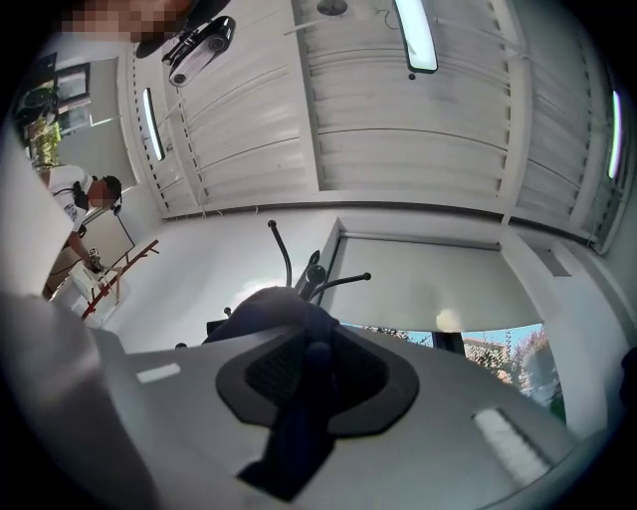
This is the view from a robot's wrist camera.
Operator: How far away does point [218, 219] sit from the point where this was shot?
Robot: 167.4 centimeters.
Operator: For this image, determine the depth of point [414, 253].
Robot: 101.2 centimeters.
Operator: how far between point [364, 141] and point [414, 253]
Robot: 98.8 centimeters.
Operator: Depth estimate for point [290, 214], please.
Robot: 140.9 centimeters.
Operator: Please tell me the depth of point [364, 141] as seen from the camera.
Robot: 106.4 centimeters.
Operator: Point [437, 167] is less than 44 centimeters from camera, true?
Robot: No.
